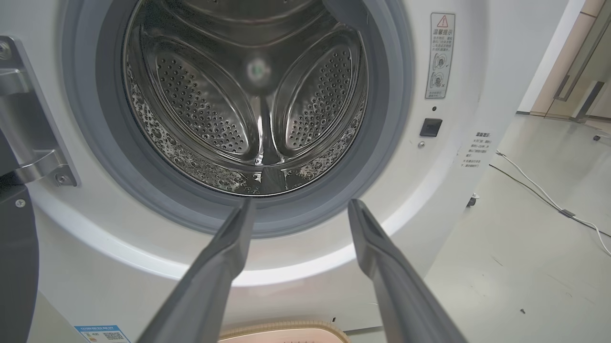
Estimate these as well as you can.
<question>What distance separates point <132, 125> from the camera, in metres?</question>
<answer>0.268 m</answer>
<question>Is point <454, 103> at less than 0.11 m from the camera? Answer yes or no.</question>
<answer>no</answer>
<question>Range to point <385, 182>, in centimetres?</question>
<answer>29.0 cm</answer>
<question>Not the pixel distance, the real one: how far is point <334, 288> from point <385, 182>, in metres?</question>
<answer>0.212 m</answer>
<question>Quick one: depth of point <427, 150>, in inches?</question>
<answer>10.6 in</answer>
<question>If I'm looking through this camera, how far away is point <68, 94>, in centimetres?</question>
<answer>19.1 cm</answer>
